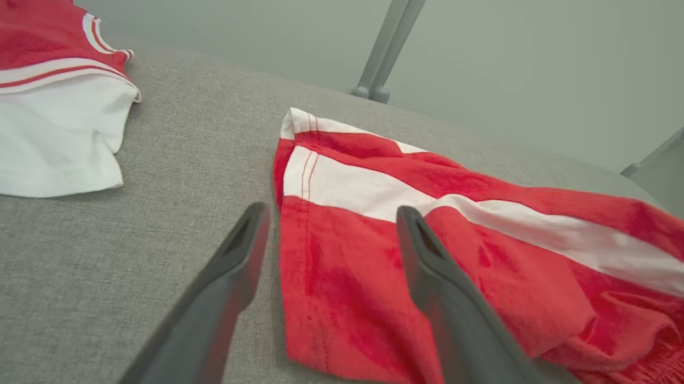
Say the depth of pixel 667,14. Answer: 677 mm
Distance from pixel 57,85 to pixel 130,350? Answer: 173 mm
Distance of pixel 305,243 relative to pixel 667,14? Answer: 958 mm
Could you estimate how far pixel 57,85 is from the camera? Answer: 188 mm
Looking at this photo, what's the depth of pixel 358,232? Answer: 185 mm
